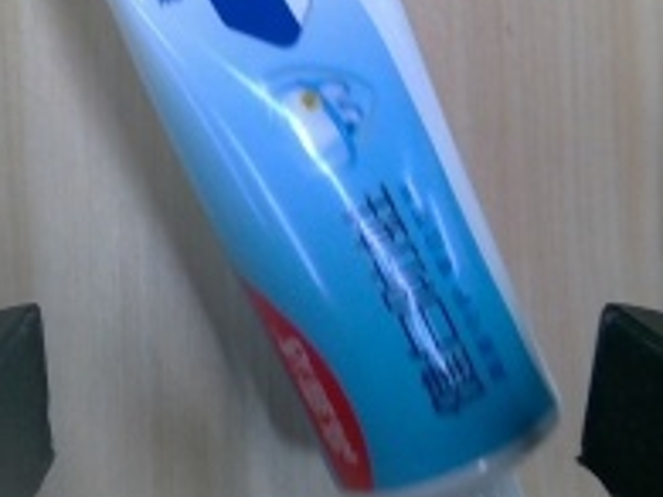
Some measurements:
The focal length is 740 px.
<question>Answer this for the image: the surface at 440,35 closer to the camera than the tube at pixel 331,216?</question>
<answer>No.</answer>
<question>Tell me how far into the scene the surface at 355,376 sits, measured from the camera.</question>
<answer>4.0 inches.</answer>
<question>The surface at 477,355 is how far from the camera?</question>
<answer>4.1 inches.</answer>
<question>Find the distance between the surface at 579,100 and the camera.</question>
<answer>6.1 inches.</answer>
<question>Could you estimate how far the surface at 433,188 is from the camera?</question>
<answer>4.1 inches.</answer>
